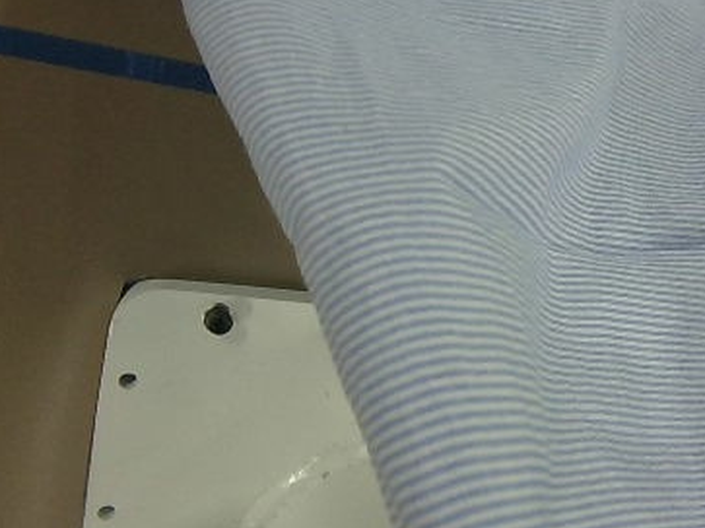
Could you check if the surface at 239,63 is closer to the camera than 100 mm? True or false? false
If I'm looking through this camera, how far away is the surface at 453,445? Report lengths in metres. Roughly 0.16 m from the viewpoint.
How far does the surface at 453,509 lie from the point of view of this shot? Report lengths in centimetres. Roughly 16 cm.
